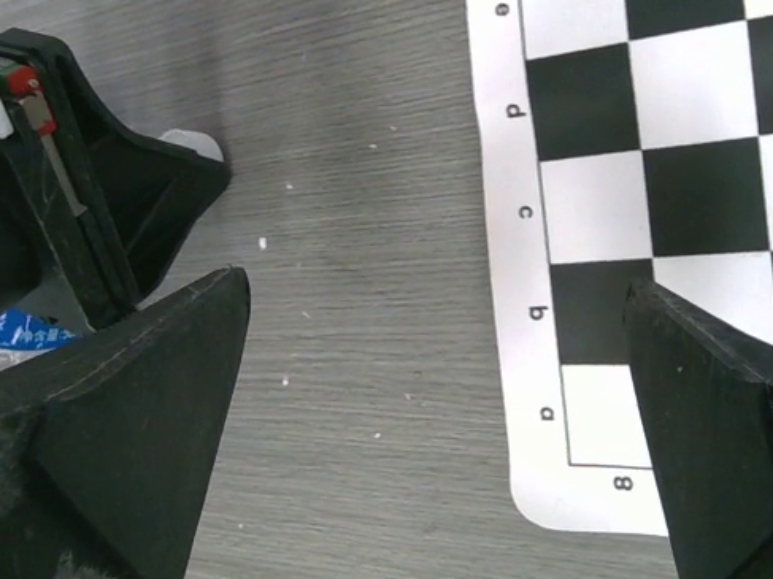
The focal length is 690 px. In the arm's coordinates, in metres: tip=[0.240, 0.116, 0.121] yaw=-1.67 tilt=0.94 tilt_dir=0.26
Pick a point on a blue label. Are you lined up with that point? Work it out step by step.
Blue label: at (18, 332)
Spot straight below the gripper: (568, 257)
Gap right in the image ≈ -0.235 m
Gap up in the image ≈ -0.039 m
Image right, in the arm's axes = (cos(yaw), sin(yaw)) = (cos(-1.67), sin(-1.67)) = (-0.099, -0.995)
Image up, in the arm's axes = (-sin(yaw), cos(yaw)) = (0.995, -0.099)
Move = gap right × image right + gap up × image up = -0.235 × (-0.099, -0.995) + (-0.039) × (0.995, -0.099) = (-0.016, 0.238) m
Target = tip + move = (0.240, 0.116) + (-0.016, 0.238) = (0.224, 0.354) m
Distance to move = √((-0.016)² + 0.238²) = 0.239 m
Lined up (within 0.02 m)? 0.239 ≥ 0.02, so no
